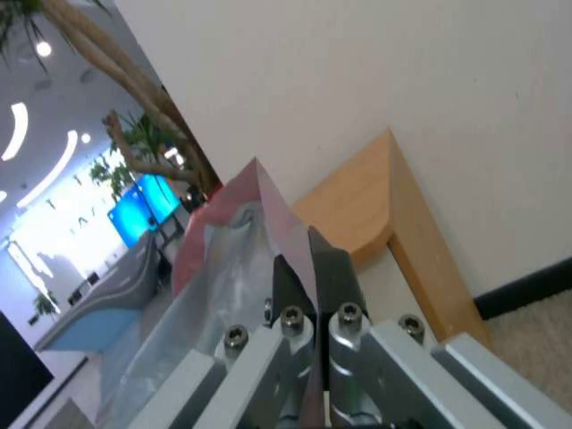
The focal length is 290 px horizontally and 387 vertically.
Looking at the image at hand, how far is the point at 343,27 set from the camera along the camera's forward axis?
60.3 centimetres

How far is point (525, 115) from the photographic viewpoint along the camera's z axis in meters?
0.567

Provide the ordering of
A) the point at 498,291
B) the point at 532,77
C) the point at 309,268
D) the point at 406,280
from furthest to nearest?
the point at 498,291 > the point at 532,77 > the point at 406,280 > the point at 309,268

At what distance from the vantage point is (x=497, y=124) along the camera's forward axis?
1.917 feet

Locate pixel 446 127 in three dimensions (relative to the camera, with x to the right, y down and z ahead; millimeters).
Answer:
(341, -140, 613)

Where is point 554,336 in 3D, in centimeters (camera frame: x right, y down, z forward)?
(55.3, 18.9, 59.1)

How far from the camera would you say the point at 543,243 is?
2.095 ft

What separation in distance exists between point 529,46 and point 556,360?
457mm

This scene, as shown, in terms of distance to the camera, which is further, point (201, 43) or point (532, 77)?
point (201, 43)

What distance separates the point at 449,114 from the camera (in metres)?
0.603

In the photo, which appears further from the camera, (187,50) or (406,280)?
(187,50)

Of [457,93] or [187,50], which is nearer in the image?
[457,93]

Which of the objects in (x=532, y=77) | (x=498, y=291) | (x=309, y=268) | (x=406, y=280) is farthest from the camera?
(x=498, y=291)

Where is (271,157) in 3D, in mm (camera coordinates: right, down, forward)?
(-37, -113, 748)

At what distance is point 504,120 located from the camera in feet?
1.899

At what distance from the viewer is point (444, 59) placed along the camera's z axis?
572mm

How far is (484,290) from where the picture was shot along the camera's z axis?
70.9cm

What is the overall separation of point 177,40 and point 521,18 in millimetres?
732

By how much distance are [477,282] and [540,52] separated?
0.392 metres

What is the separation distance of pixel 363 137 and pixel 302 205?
0.182 meters

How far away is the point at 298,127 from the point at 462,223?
1.377ft

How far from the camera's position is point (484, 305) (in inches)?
27.98

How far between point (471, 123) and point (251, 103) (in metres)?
0.489
